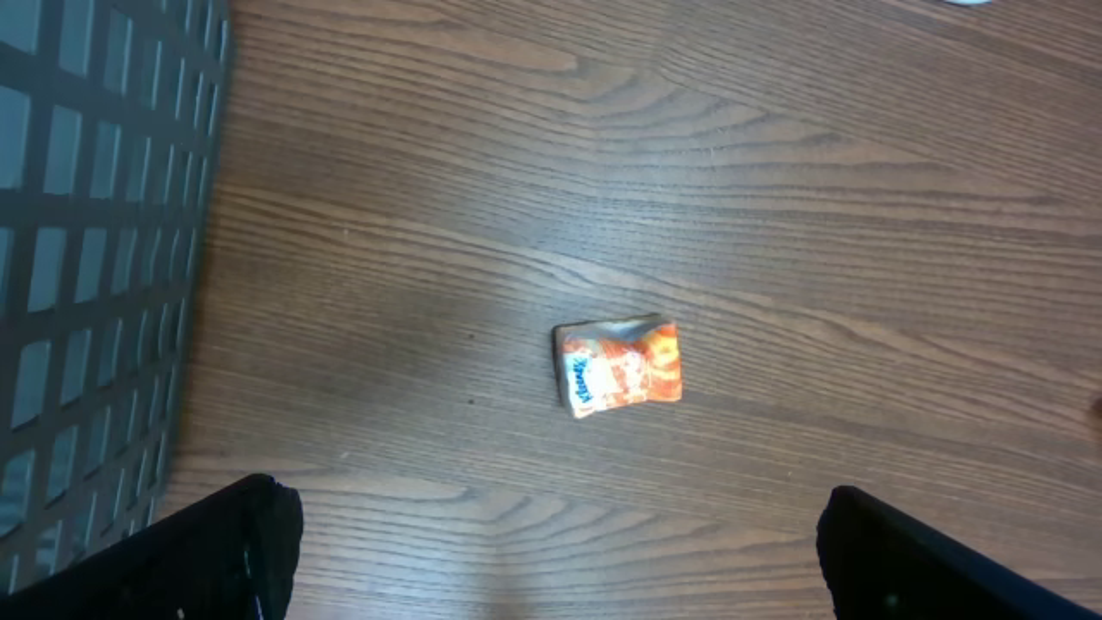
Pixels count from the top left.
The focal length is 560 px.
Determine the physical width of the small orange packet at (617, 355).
0.077 m
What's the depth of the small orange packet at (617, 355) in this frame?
0.341 m
